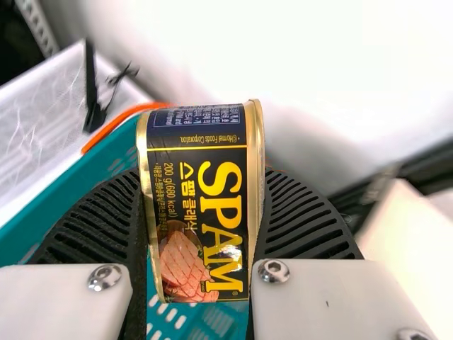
What length does the can @ (202, 152) have? Measure in cm. Round it.
9 centimeters
Give me the width of the can @ (202, 152), please. Measure in cm. Round it.
5 centimeters
Range to the can @ (202, 152)? Measure in cm. Round it.
11 centimeters
